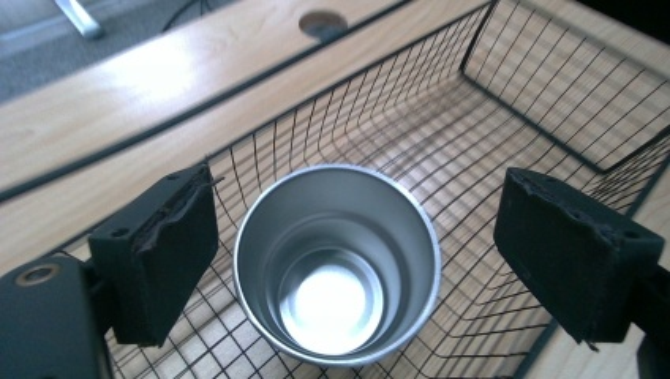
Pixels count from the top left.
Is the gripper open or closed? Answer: It is open
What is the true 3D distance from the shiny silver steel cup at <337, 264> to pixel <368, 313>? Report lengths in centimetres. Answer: 3.3cm
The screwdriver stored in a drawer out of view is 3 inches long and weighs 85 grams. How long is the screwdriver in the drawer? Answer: The screwdriver is 3 inches long.
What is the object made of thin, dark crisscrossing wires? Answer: A wire basket
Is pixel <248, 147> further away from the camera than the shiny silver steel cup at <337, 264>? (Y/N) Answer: Y
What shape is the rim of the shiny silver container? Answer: The rim of the silver container is round.
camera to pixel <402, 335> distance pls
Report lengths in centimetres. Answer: 11.4cm
